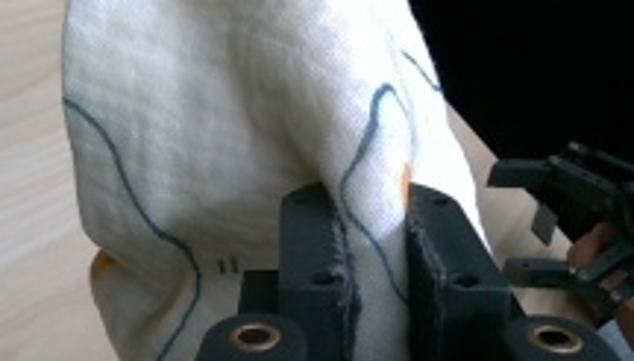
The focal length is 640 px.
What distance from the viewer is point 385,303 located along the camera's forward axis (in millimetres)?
88

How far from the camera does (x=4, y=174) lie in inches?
11.52

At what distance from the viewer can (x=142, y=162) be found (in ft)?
0.360

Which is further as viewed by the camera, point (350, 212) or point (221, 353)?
point (350, 212)

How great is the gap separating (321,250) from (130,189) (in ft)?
0.143

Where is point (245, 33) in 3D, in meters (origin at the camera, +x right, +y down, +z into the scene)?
(-0.011, -0.023, 0.099)

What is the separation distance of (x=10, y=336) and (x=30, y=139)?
103 millimetres

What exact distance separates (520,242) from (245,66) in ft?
1.516

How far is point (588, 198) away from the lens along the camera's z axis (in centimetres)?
44.0

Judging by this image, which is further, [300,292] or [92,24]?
[92,24]

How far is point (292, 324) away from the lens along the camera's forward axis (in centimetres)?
7.2

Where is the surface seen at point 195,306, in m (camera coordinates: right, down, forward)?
(-0.025, 0.026, 0.128)

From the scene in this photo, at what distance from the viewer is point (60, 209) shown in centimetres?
29.9

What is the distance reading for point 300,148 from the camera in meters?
0.098

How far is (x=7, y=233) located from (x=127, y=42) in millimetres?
206

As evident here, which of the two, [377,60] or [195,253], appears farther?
[195,253]

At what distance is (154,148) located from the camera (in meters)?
0.109
